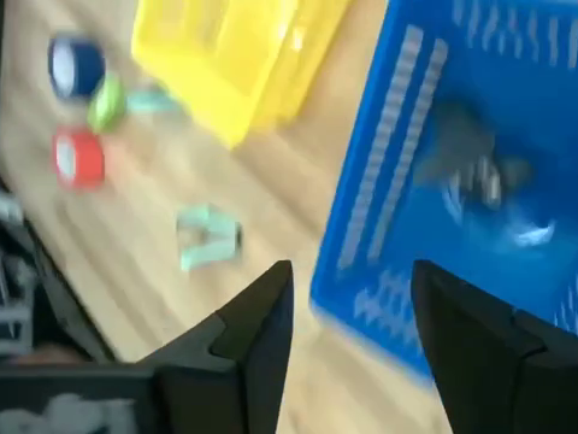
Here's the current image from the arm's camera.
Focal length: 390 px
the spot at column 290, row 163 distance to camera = 0.26 metres
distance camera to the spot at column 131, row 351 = 0.45 metres
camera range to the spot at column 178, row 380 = 0.04 metres
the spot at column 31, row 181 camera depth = 0.55 metres
